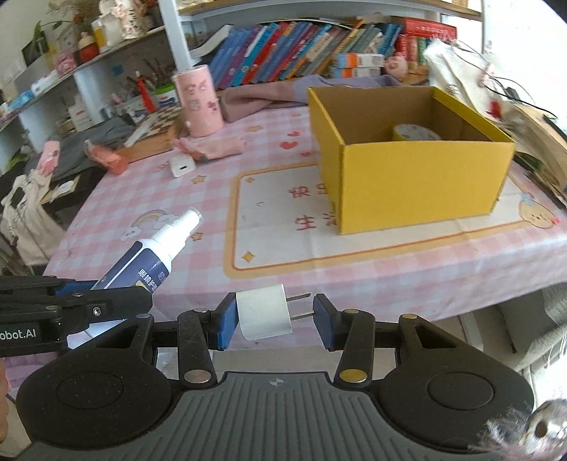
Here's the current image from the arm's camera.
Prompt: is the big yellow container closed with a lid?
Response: no, its top is open.

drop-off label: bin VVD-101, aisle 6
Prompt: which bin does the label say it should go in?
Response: bin VVD-101

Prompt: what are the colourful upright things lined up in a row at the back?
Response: they're books.

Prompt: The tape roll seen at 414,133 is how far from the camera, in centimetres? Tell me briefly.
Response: 39.2 centimeters, roughly.

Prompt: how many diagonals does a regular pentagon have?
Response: a regular pentagon has five diagonals.

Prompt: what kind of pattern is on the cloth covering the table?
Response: it has a pink and white checked pattern with little designs like stars and hearts.

